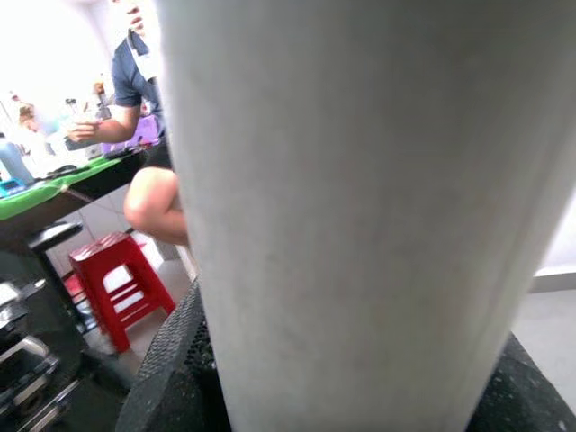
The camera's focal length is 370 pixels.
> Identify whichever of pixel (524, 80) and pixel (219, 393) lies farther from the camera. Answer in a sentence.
My answer is pixel (219, 393).
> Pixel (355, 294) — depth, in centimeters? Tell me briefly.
5.0 centimetres or so.
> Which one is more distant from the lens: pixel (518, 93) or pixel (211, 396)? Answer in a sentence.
That's pixel (211, 396).
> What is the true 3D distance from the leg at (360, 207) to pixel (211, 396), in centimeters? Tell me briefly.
Just about 4.3 centimetres.
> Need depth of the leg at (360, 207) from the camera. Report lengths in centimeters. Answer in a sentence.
It's about 4.4 centimetres away.
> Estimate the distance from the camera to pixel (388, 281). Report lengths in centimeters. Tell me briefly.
Close to 4.8 centimetres.
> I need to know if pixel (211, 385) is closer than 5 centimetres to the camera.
Nope.
